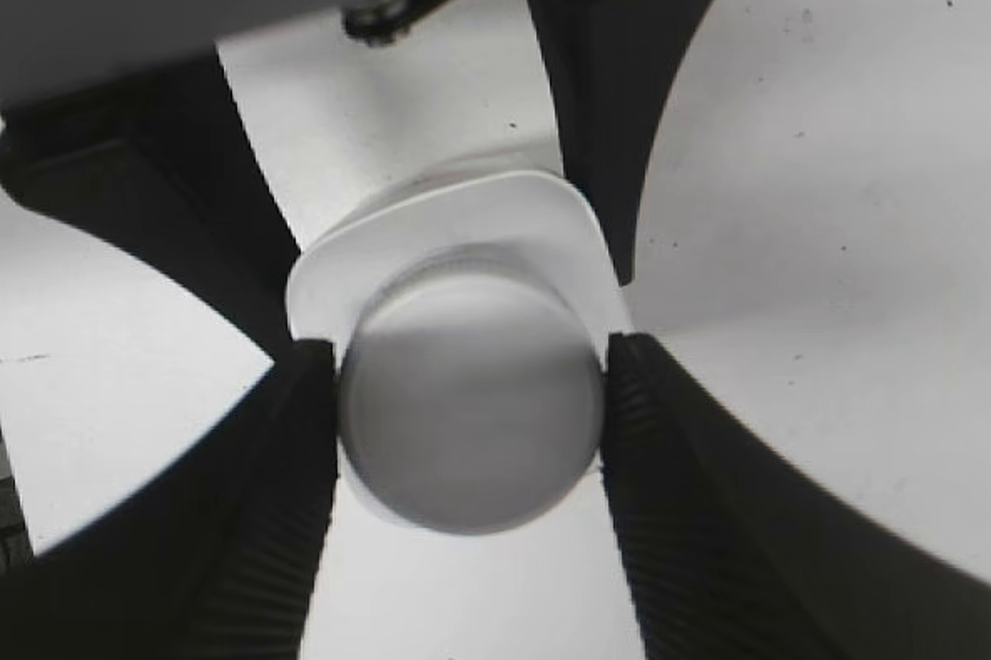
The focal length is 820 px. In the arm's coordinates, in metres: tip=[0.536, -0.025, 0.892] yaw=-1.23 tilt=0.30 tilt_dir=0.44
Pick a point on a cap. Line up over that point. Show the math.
Cap: at (467, 426)
Spot straight below the gripper: (473, 400)
Gap right in the image ≈ -0.001 m
Gap up in the image ≈ -0.003 m
Image right, in the arm's axes = (cos(yaw), sin(yaw)) = (cos(-1.23), sin(-1.23)) = (0.334, -0.942)
Image up, in the arm's axes = (-sin(yaw), cos(yaw)) = (0.942, 0.334)
Move = gap right × image right + gap up × image up = -0.001 × (0.334, -0.942) + (-0.003) × (0.942, 0.334) = (-0.003, 0.000) m
Goal = tip + move = (0.536, -0.025) + (-0.003, 0.000) = (0.533, -0.025) m
Length of the move = √((-0.003)² + 0.000²) = 0.003 m
Lined up to begin with (within 0.02 m)? 0.003 < 0.02, so yes
